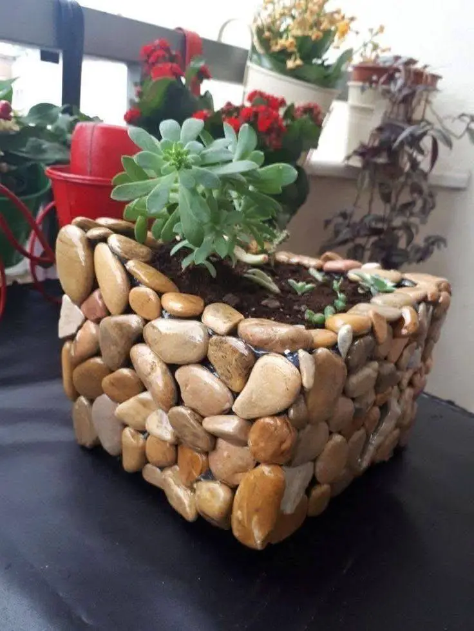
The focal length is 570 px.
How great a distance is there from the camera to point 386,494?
0.62m

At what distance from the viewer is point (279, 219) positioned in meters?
1.05

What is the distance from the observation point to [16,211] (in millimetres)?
899

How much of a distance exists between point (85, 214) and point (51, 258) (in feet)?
0.70

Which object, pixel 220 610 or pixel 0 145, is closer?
pixel 220 610

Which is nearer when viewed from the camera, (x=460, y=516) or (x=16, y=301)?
(x=460, y=516)

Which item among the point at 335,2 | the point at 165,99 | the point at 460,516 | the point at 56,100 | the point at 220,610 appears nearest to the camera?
the point at 220,610

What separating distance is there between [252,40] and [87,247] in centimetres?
82

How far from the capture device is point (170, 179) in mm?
478

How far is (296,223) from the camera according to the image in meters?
1.48

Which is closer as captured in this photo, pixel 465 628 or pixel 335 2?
pixel 465 628

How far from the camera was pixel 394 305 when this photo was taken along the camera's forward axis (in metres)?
0.57

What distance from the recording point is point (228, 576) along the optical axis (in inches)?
18.5

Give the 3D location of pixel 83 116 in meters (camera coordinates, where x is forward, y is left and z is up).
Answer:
(1.01, 0.27, 0.35)

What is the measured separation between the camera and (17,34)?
38.2 inches

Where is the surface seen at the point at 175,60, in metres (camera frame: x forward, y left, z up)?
(0.97, 0.11, 0.44)

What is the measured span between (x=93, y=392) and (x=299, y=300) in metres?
0.24

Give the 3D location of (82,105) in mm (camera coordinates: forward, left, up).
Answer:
(1268, 343, 468)

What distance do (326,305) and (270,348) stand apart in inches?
5.7

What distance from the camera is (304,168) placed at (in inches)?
49.0

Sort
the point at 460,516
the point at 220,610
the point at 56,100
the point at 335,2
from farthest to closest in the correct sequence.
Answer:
the point at 335,2 > the point at 56,100 > the point at 460,516 > the point at 220,610

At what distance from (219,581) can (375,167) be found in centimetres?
110

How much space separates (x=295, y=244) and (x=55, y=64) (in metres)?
0.70
